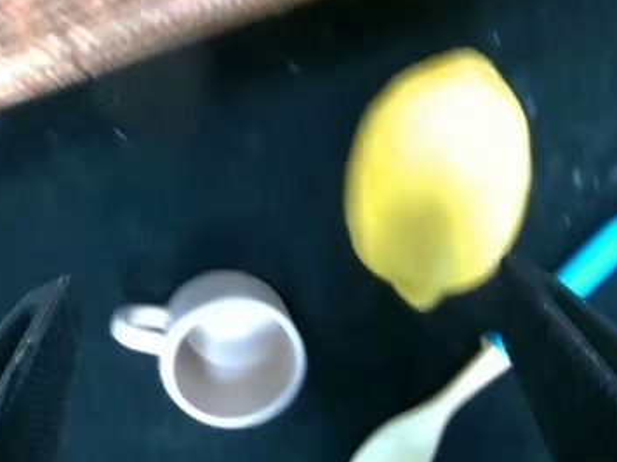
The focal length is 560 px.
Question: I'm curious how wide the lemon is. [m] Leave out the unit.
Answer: 0.068

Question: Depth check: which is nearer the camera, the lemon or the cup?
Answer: lemon

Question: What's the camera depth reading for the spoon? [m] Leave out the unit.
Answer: 0.281

